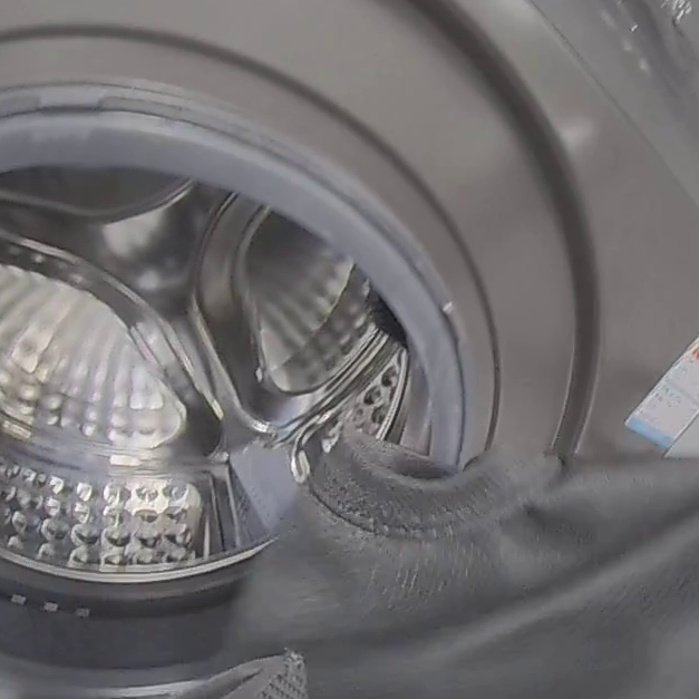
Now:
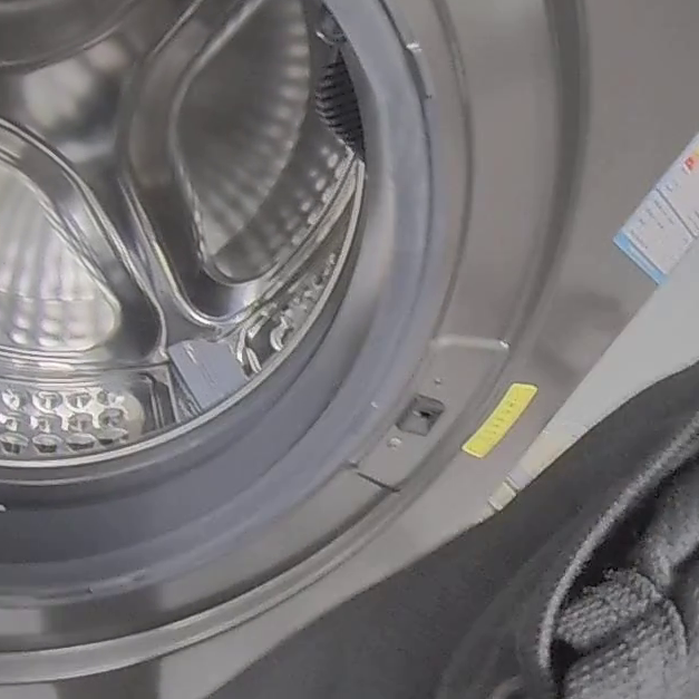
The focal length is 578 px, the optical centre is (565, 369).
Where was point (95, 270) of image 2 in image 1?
[163, 378]
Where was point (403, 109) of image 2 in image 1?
[438, 351]
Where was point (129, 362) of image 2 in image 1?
[192, 460]
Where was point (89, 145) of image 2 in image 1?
[162, 275]
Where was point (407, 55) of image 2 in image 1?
[441, 312]
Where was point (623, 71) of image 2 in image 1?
[631, 294]
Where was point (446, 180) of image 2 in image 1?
[474, 393]
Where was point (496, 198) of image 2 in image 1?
[518, 401]
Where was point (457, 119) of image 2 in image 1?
[484, 346]
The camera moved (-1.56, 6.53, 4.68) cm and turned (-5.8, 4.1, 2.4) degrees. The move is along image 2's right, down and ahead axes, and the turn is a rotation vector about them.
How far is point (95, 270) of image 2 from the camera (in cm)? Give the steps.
Match in image 1: (163, 378)
Lens distortion: too large to triangulate
Depth ≈ 39.9 cm
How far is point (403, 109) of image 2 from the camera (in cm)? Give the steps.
Match in image 1: (438, 351)
Lens distortion: too large to triangulate
Depth ≈ 19.8 cm
